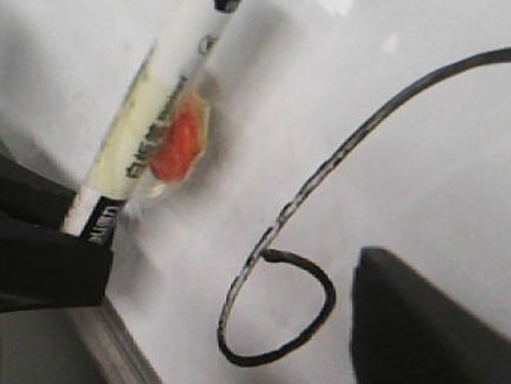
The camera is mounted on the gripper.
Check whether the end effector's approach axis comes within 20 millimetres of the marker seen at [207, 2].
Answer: no
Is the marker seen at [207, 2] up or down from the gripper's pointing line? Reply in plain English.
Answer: It's up.
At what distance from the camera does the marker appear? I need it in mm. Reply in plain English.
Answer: It's 198 millimetres away.
